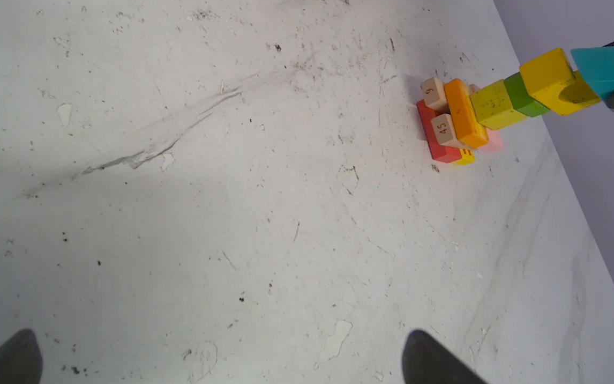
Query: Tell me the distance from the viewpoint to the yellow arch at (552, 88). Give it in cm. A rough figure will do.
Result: The yellow arch at (552, 88) lies at roughly 33 cm from the camera.
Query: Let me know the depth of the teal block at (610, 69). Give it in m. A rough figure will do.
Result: Along the camera's viewing axis, the teal block at (610, 69) is 0.32 m out.
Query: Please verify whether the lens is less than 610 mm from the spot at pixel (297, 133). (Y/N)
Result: Y
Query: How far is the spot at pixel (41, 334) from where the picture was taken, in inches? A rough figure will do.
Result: From the lens, the spot at pixel (41, 334) is about 5 in away.
